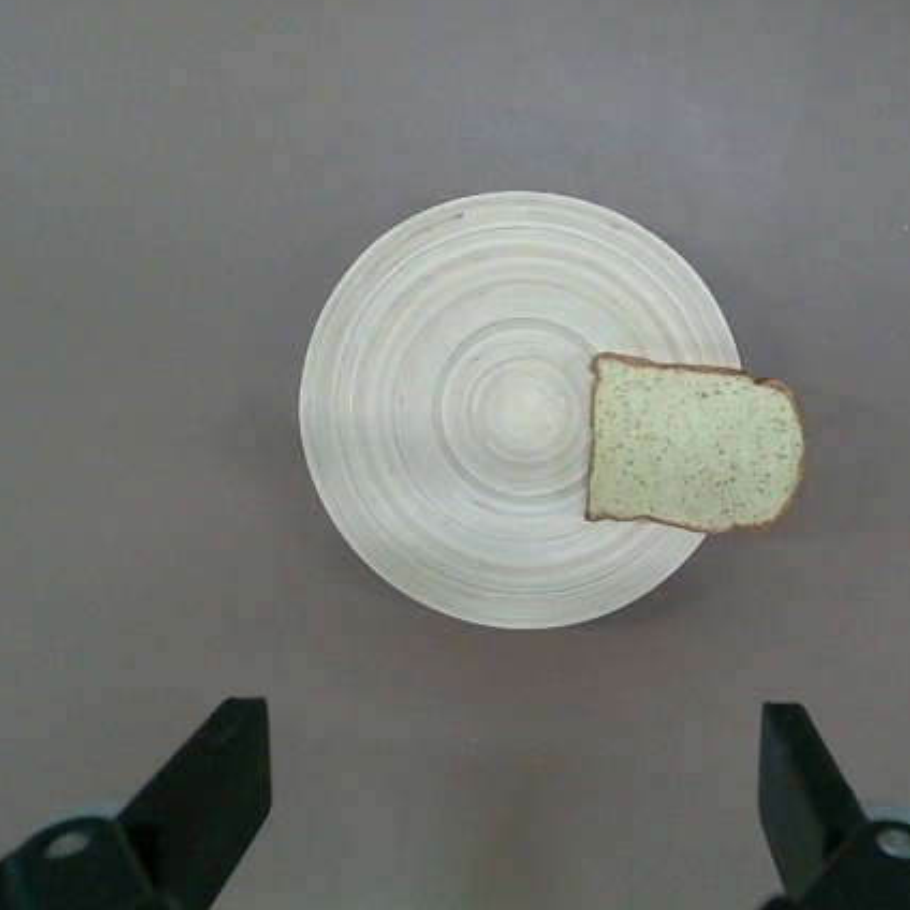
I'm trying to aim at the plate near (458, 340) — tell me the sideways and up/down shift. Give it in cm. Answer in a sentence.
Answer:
It needs 6.8 centimeters to the left and 7.0 centimeters up.
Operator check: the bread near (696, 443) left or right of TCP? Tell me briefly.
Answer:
right
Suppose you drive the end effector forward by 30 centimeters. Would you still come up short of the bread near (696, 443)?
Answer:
Yes.
